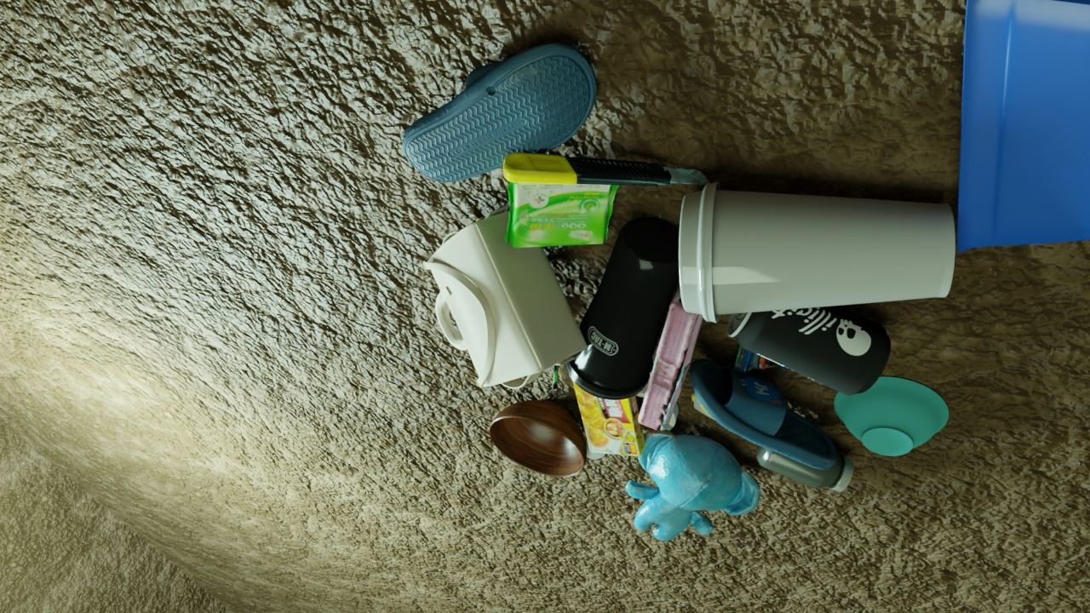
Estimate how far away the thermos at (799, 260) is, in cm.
70.7
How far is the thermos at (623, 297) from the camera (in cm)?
86.8
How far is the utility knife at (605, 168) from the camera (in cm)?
74.6
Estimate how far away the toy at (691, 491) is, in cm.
108.9
